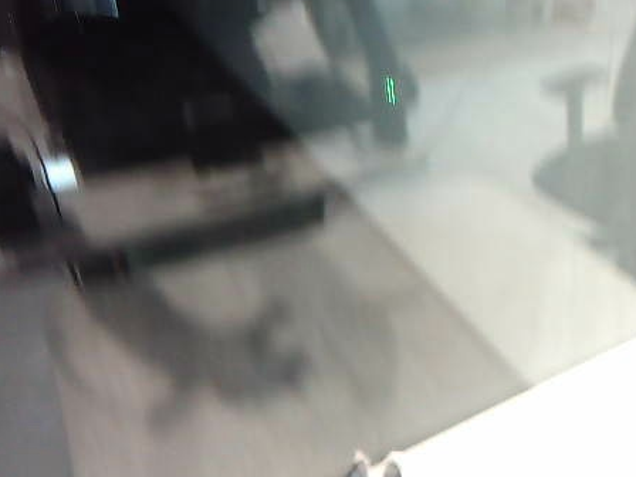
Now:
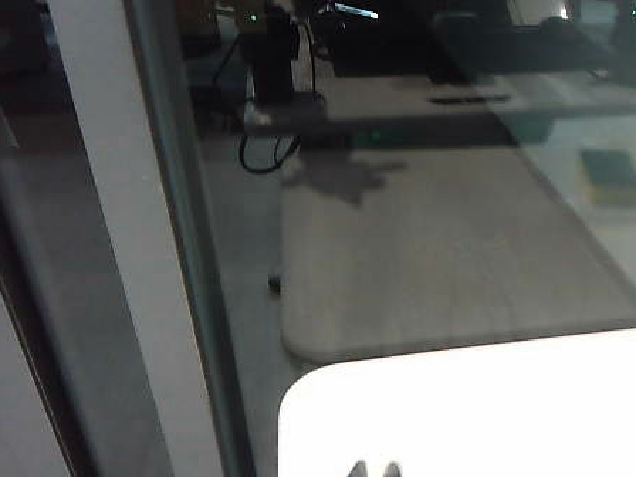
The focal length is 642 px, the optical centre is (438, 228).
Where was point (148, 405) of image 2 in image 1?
out of view
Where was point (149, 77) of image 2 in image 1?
out of view
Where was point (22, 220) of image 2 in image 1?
out of view
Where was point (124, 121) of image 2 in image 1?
out of view
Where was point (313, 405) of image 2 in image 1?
out of view
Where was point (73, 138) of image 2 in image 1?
out of view
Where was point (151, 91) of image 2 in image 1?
out of view
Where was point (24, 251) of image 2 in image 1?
out of view
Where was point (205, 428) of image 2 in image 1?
out of view
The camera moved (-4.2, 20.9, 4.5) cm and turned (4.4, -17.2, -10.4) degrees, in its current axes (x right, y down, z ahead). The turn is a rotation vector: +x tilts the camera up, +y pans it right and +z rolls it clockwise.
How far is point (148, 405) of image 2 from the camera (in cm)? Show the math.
In image 1: out of view, so can't triangulate
Depth by eye ≈ 46.7 cm
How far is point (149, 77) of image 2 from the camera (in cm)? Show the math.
In image 1: out of view, so can't triangulate
Depth by eye ≈ 35.3 cm
